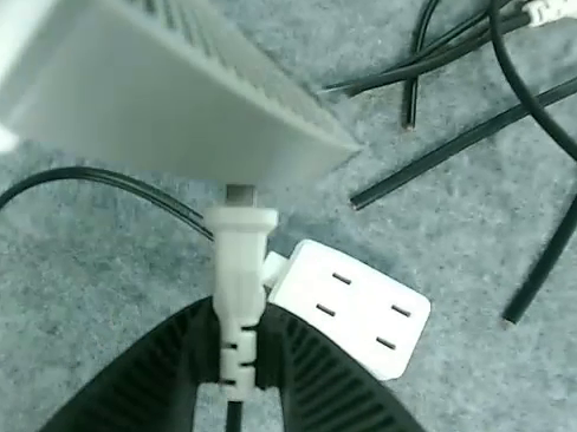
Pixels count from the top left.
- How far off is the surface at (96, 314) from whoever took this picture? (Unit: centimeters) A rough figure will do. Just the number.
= 19
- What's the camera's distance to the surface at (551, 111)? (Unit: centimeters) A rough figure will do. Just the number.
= 20
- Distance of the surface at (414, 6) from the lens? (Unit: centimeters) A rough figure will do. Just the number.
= 21
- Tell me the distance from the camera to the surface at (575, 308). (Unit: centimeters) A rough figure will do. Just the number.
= 19
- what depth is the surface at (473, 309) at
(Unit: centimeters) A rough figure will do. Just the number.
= 19
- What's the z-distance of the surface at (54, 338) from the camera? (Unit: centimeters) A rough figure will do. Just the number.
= 18
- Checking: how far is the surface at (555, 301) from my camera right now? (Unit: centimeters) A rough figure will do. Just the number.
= 19
